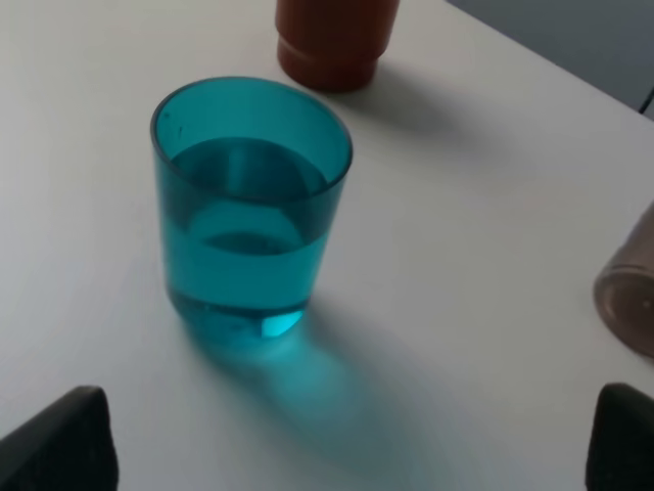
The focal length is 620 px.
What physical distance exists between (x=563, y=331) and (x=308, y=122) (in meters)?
0.17

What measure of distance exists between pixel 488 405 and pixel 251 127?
0.16 meters

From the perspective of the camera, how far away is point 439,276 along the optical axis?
32.1 cm

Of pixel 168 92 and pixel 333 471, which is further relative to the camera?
pixel 168 92

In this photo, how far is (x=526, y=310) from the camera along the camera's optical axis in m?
0.32

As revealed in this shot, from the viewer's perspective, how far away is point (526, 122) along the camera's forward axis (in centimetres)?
42.8

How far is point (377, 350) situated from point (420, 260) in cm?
6.5

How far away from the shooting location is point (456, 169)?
0.38 m

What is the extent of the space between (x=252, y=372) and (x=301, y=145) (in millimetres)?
98

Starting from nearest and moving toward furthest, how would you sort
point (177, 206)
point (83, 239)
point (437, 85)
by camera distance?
point (177, 206) < point (83, 239) < point (437, 85)

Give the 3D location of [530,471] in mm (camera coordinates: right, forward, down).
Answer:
(82, 256, 91)

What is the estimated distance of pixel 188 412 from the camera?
0.25 meters

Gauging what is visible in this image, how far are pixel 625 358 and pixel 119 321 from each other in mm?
239

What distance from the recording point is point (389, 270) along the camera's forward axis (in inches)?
12.51

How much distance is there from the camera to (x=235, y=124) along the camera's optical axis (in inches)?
9.89

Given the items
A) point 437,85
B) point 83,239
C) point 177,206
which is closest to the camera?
point 177,206

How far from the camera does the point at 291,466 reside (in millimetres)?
243

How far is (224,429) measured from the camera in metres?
0.25

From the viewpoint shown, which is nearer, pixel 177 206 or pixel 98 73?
pixel 177 206

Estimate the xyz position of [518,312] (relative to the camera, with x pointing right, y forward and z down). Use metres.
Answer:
(0.095, 0.314, 0.033)

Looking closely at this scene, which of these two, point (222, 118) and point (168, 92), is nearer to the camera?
point (222, 118)

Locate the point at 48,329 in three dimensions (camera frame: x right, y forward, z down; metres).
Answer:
(-0.118, 0.265, 0.035)

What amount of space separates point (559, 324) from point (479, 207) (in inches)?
3.30
